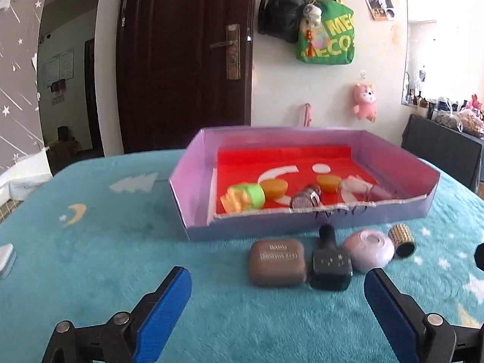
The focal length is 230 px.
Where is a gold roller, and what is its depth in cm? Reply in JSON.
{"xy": [403, 241], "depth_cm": 20.0}
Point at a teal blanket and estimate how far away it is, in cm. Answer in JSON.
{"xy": [222, 342], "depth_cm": 13.4}
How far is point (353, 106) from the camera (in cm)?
129.6
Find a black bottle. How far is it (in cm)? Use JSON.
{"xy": [331, 263], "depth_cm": 18.0}
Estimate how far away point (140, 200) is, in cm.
29.1
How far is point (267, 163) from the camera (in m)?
0.403
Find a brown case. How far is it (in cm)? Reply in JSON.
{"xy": [278, 262], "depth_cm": 18.2}
